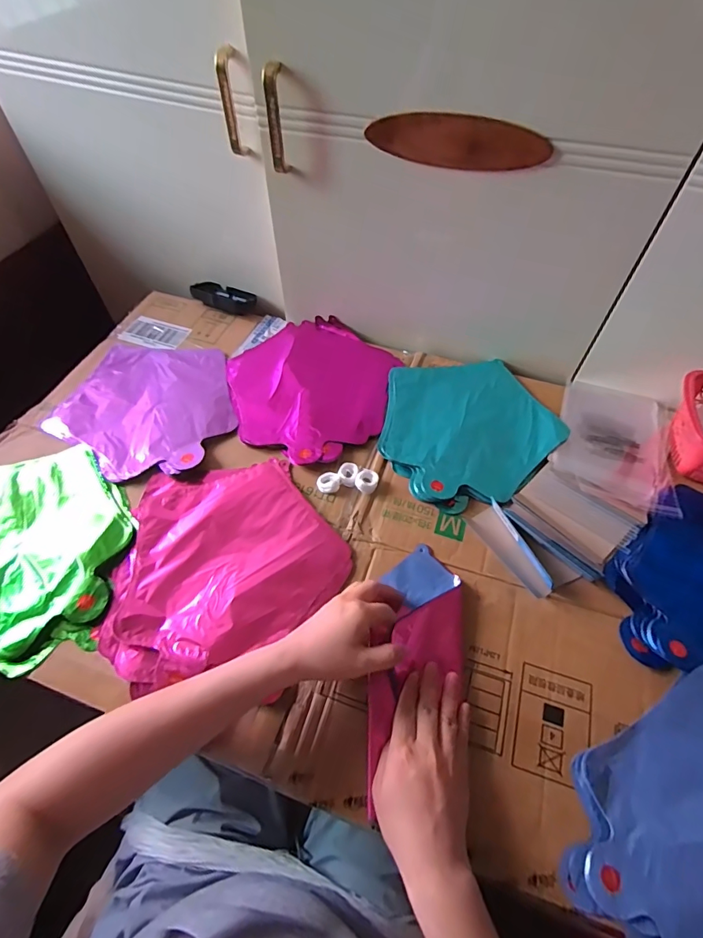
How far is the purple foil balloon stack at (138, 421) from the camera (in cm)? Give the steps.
Endpoints: (41, 423), (237, 422)
Real span ≈ 26.7 cm
Apparent span = √((237 - 41)² + (423 - 422)²) = 196 px
Focal length ≈ 450 px
Distance from the camera = focal length × real span / apparent span = 450 × 26.7 / 196 = 61.3 cm
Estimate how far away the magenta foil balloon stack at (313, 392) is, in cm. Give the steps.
Endpoints: (226, 364), (402, 364)
Real span ≈ 25.0 cm
Apparent span = 402 - 226 = 176 px
Distance from the camera = focal length × real span / apparent span = 450 × 25.0 / 176 = 63.9 cm
